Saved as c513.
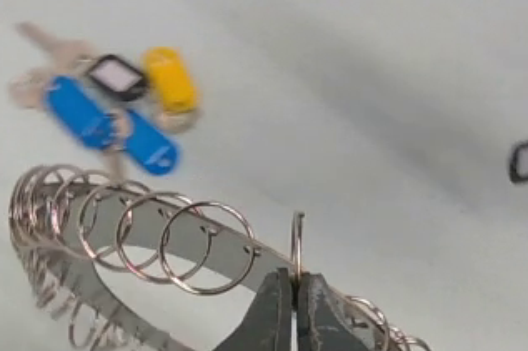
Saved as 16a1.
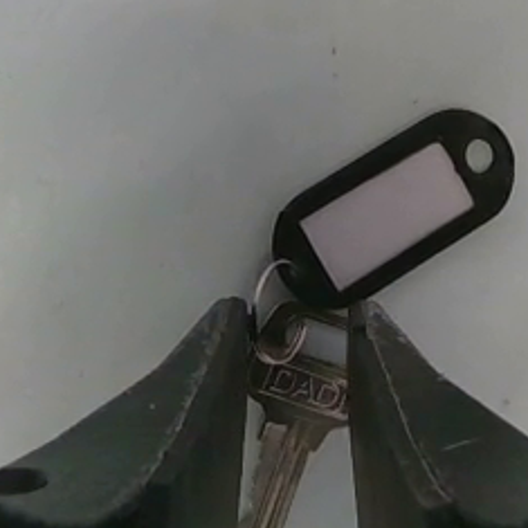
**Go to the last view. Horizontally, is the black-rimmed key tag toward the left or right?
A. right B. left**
A

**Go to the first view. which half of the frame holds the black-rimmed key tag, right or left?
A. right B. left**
B

